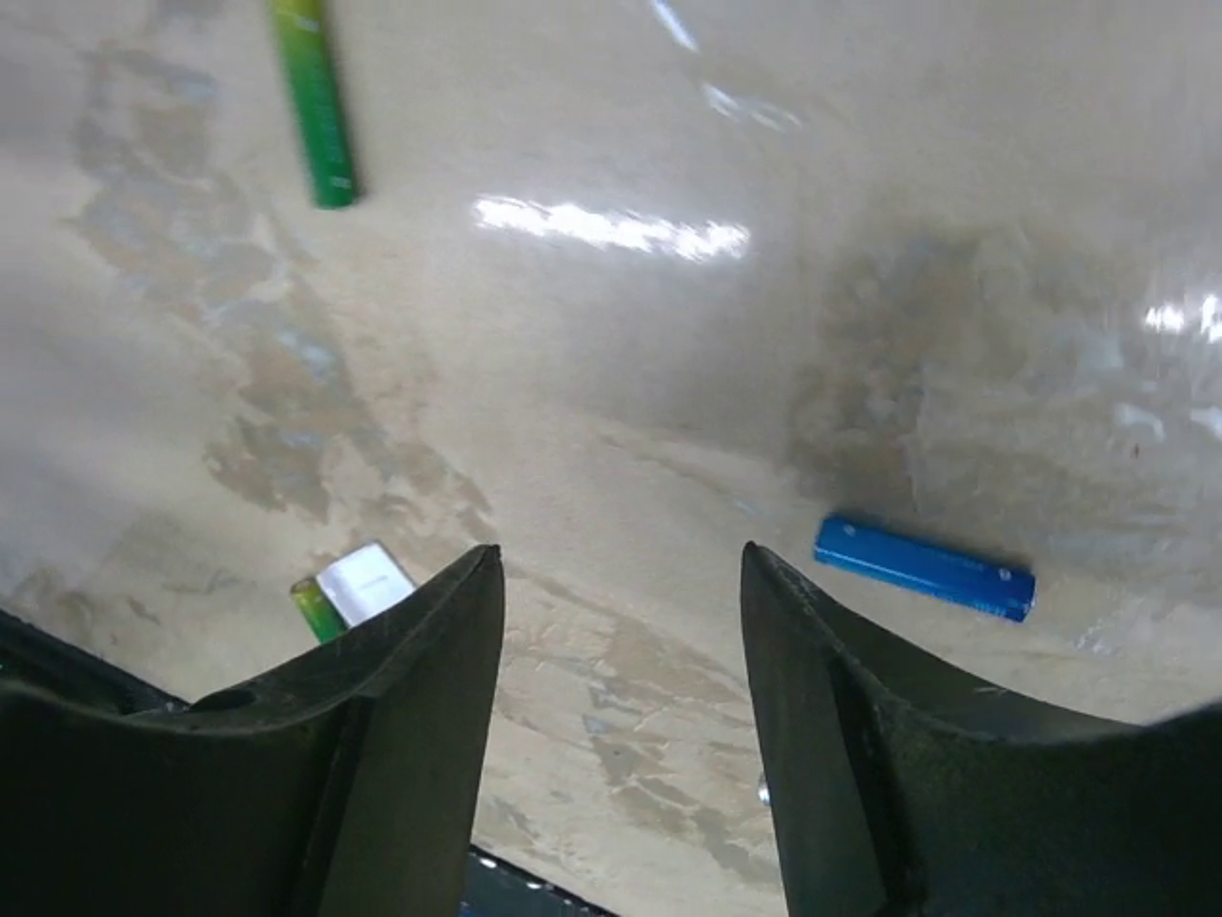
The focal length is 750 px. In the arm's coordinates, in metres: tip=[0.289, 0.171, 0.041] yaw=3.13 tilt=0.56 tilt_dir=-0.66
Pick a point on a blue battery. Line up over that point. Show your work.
Blue battery: pixel (863, 549)
Where the gripper would land: (686, 476)
Gap right in the image ≈ 0.042 m
Gap up in the image ≈ -0.005 m
Image right, in the arm's axes = (cos(yaw), sin(yaw)) = (cos(3.13), sin(3.13)) = (-1.000, 0.012)
Image up, in the arm's axes = (-sin(yaw), cos(yaw)) = (-0.012, -1.000)
Move = gap right × image right + gap up × image up = 0.042 × (-1.000, 0.012) + (-0.005) × (-0.012, -1.000) = (-0.042, 0.006) m
New position = tip + move = (0.289, 0.171) + (-0.042, 0.006) = (0.247, 0.177) m
Distance to move = √((-0.042)² + 0.006²) = 0.042 m
Lined up already (within 0.02 m)? 0.042 ≥ 0.02, so no
